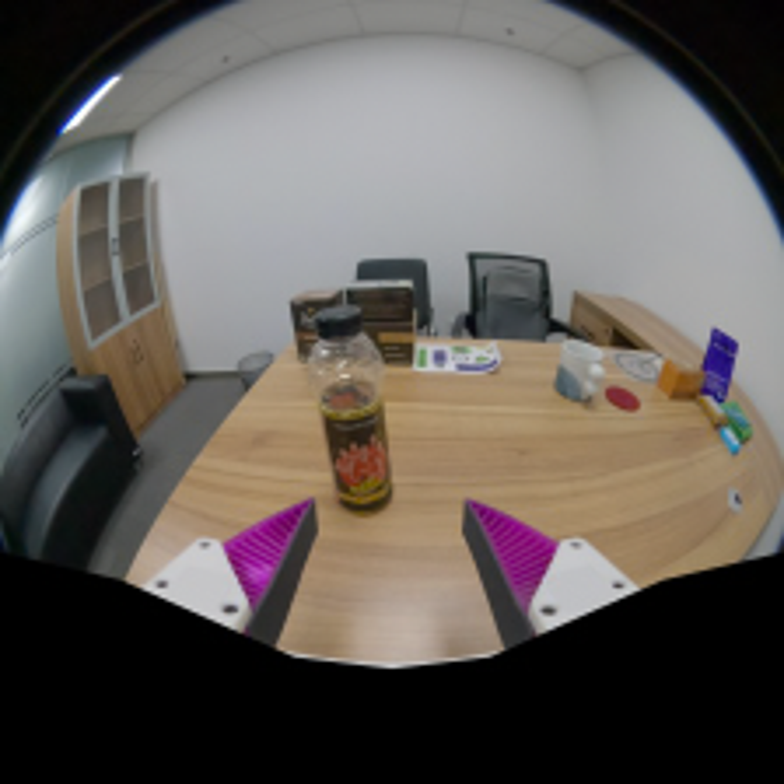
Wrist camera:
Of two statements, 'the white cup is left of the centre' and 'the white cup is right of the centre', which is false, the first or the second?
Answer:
the first
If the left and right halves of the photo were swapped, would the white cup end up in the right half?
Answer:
no
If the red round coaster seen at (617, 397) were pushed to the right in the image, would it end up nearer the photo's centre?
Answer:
no
